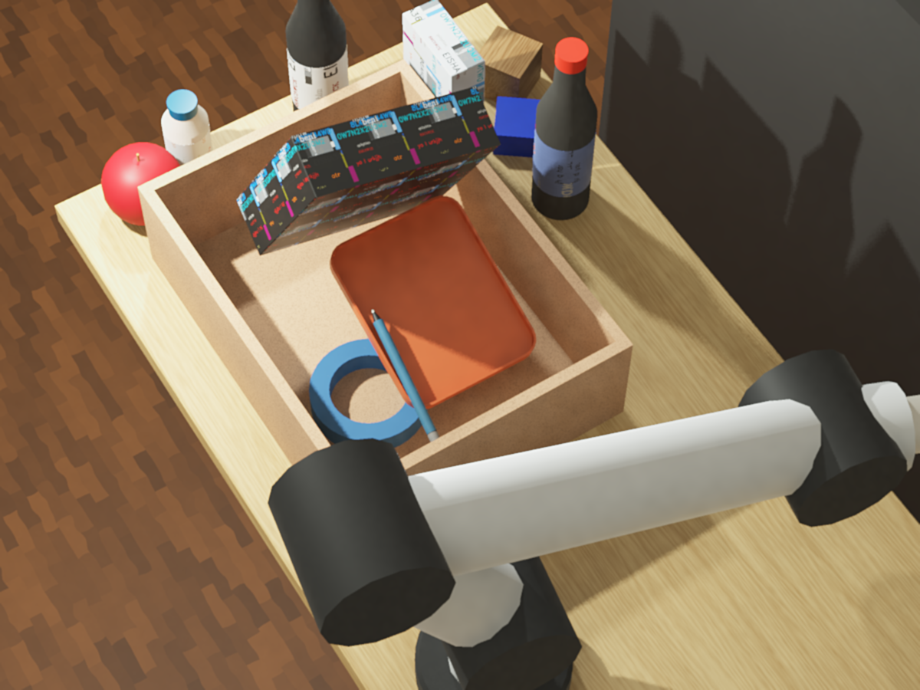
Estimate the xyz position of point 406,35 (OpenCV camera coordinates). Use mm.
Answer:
(-53, -306, 2096)

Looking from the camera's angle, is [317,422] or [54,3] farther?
[54,3]

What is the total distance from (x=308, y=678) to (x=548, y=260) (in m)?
1.066

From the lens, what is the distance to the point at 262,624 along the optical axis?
2914mm

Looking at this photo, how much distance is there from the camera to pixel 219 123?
338.2 centimetres

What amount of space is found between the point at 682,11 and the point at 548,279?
46.5cm

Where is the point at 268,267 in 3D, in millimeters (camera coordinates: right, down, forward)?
(-192, -78, 2123)

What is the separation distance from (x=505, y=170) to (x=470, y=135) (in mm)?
275

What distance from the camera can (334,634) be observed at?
1558 millimetres

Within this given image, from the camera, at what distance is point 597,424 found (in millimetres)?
2028

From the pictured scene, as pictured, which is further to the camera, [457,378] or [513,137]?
[513,137]

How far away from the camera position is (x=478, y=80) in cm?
206.4

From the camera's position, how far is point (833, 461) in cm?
179.3

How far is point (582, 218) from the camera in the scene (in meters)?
2.162

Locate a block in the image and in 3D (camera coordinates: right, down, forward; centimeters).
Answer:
(510, 64), at (5.3, -29.1, 220.1)

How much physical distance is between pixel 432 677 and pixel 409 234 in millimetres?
438

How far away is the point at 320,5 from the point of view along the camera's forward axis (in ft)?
6.770

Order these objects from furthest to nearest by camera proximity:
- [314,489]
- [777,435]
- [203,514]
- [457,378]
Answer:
[203,514] > [457,378] > [777,435] > [314,489]
